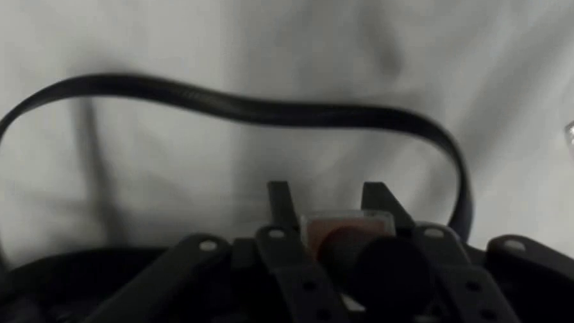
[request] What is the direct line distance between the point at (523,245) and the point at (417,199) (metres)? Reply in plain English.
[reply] The actual distance between the point at (523,245) and the point at (417,199) is close to 0.17 metres.
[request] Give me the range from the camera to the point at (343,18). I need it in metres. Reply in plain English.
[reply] The range from the camera to the point at (343,18) is 0.25 metres.
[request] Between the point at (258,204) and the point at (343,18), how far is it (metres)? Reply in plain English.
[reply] The 3D distance between the point at (343,18) and the point at (258,204) comes to 0.12 metres.
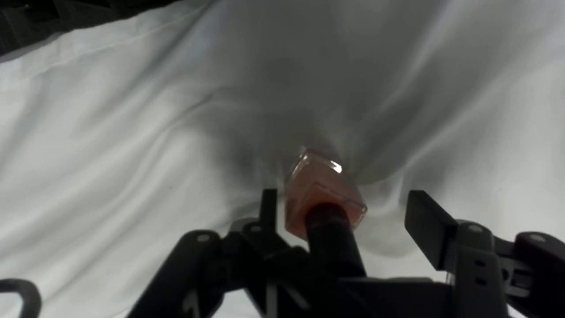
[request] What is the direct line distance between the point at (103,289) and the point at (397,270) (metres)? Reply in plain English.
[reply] The actual distance between the point at (103,289) and the point at (397,270) is close to 0.18 metres.
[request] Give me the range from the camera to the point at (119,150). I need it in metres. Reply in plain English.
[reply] The range from the camera to the point at (119,150) is 0.17 metres.
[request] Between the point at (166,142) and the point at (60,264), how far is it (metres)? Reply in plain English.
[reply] The 3D distance between the point at (60,264) and the point at (166,142) comes to 0.11 metres.
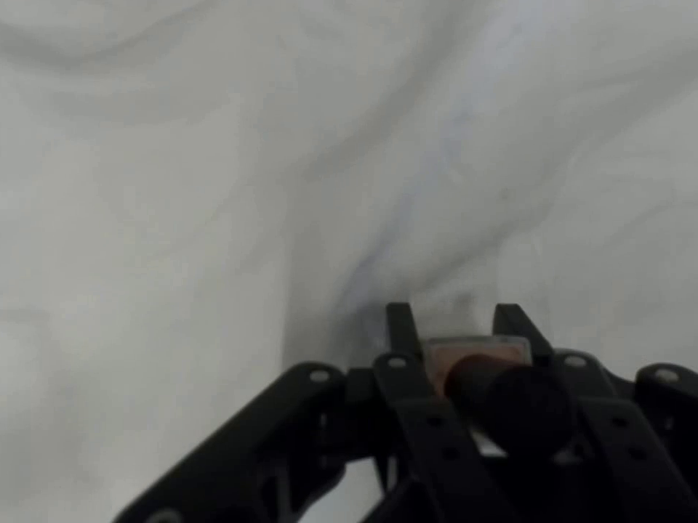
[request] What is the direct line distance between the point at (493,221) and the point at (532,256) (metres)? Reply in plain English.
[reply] The actual distance between the point at (493,221) and the point at (532,256) is close to 0.02 metres.
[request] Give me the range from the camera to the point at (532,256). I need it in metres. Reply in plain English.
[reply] The range from the camera to the point at (532,256) is 0.18 metres.
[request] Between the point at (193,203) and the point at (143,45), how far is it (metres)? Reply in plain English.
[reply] The 3D distance between the point at (143,45) and the point at (193,203) comes to 0.05 metres.
